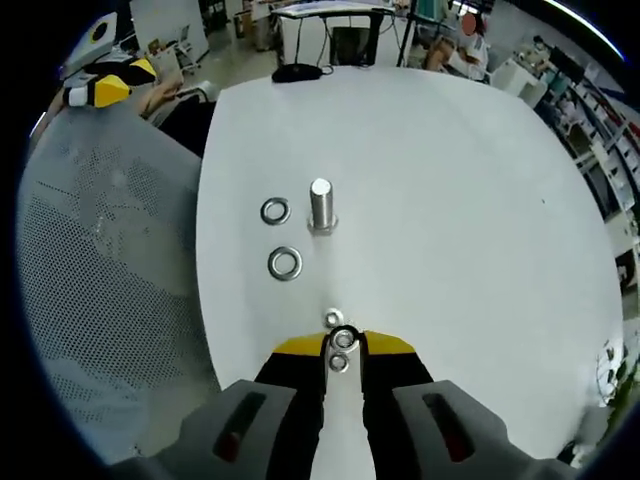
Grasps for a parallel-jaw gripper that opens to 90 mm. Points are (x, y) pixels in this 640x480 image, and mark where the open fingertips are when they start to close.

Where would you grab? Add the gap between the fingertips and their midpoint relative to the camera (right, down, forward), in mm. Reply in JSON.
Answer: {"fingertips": [[298, 202], [346, 212]], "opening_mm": 47, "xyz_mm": [-12, -31, 197]}

